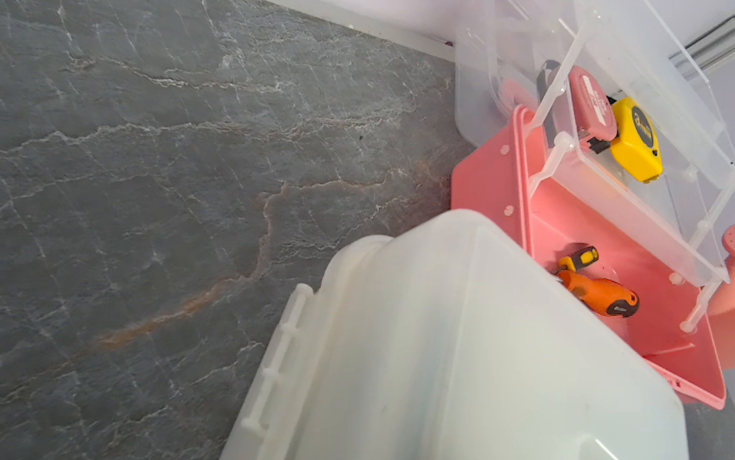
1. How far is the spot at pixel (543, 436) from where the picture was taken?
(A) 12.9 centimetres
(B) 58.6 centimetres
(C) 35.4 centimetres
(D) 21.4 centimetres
A
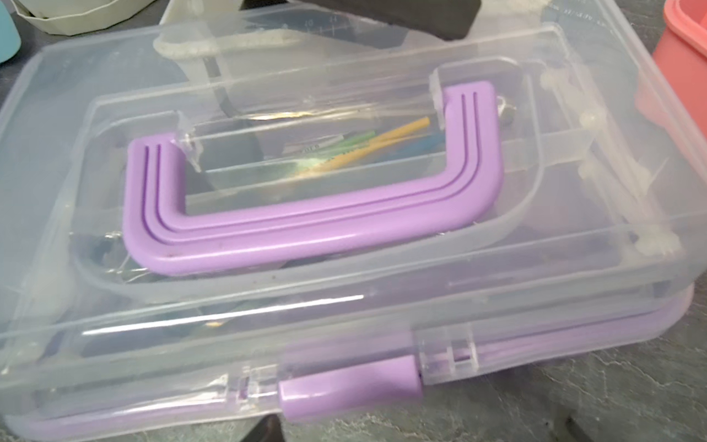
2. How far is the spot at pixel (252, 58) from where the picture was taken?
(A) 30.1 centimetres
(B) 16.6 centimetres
B
